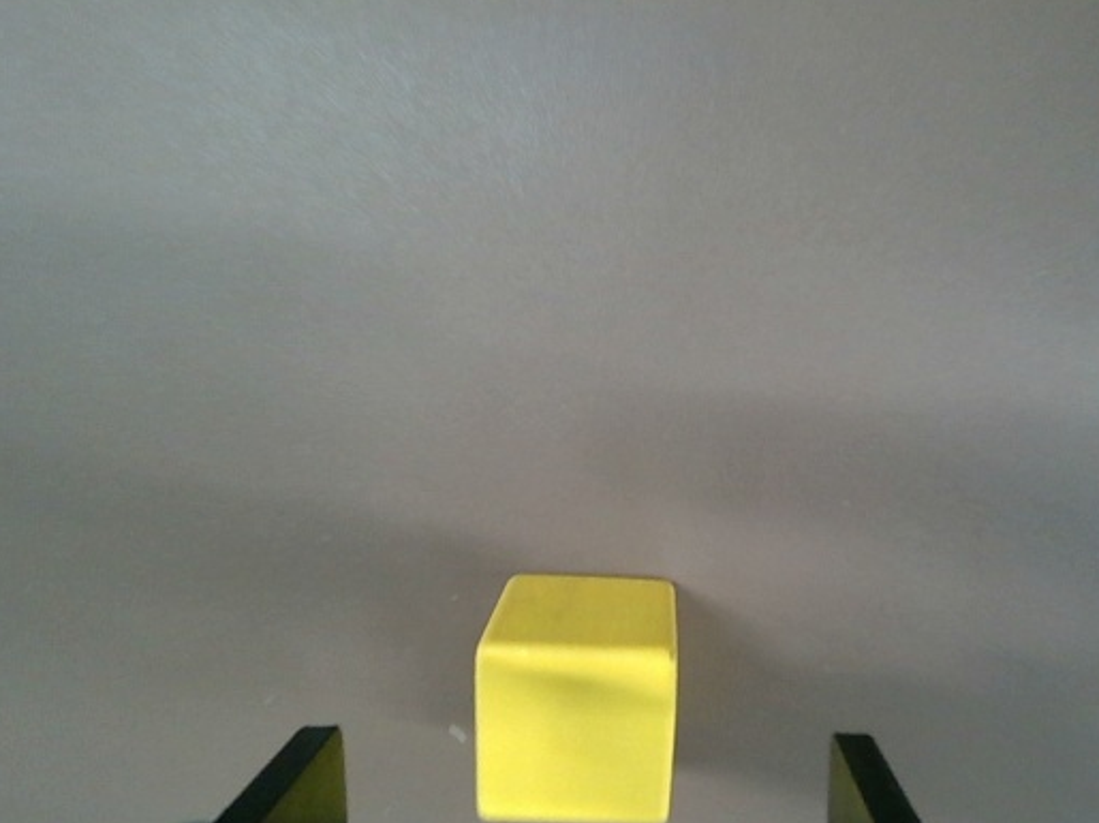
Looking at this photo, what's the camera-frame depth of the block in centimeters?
20.6 centimeters

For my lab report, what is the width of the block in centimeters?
5.0 centimeters

